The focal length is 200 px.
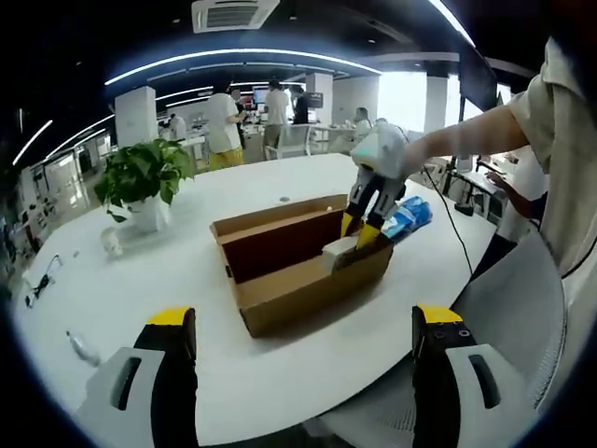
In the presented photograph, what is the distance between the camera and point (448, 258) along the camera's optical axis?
0.425m

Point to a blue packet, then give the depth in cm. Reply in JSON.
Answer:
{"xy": [407, 217], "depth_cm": 53.3}

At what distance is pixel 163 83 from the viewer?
3.350 metres

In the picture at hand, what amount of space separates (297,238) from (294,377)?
10.82 inches

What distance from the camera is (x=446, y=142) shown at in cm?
25.8

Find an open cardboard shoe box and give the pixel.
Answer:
(280, 289)

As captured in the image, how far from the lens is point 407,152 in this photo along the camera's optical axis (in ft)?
0.905

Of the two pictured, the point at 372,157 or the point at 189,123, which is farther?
the point at 189,123

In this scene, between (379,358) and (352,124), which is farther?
(352,124)

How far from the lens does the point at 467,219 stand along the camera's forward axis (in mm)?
598

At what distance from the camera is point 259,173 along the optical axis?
0.990 meters

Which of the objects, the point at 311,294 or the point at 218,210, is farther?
the point at 218,210

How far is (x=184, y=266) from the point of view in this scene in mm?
402

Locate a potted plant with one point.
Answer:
(145,177)

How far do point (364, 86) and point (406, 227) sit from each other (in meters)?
6.547

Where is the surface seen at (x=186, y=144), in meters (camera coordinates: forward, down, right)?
(2.642, -1.297, -1.980)

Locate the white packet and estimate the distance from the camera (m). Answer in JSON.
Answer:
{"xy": [339, 250], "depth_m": 0.304}

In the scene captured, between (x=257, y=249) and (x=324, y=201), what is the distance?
24.9 centimetres

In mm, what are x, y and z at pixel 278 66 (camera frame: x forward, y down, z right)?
(4441, -4597, -803)

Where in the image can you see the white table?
(140,289)

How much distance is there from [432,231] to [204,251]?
663 mm

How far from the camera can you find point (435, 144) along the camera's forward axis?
0.885 feet
